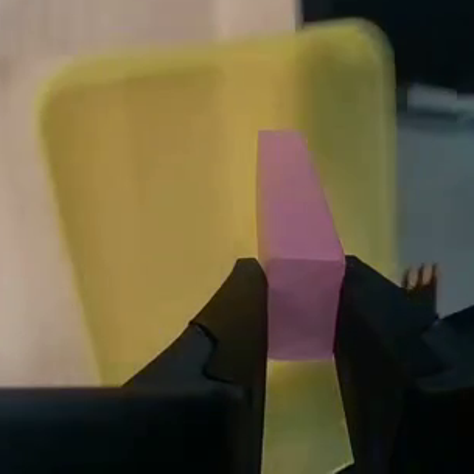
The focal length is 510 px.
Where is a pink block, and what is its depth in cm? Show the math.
Position in the image: (297, 244)
Endpoints: (258, 248), (340, 241)
Size in the image = sqrt((340 - 258)^2 + (248 - 241)^2) = 82 px
Physical size ≈ 1.6 cm
Distance from the camera = focal length * physical size / size in the image = 510 * 1.6 / 82 = 10.0 cm
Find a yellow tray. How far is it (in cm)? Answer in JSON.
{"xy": [187, 195], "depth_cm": 23.1}
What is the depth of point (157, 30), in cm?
20.9
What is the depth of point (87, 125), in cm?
20.3
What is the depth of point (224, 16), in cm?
22.1
